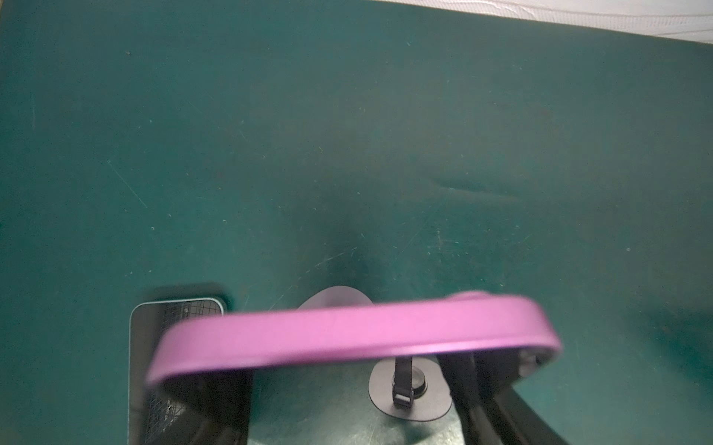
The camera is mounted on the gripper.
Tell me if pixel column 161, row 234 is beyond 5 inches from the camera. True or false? true
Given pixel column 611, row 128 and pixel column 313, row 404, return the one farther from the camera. pixel column 611, row 128
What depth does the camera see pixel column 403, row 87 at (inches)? 9.2 inches
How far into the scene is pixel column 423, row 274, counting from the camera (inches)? 8.3 inches
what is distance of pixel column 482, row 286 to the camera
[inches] 8.3 inches
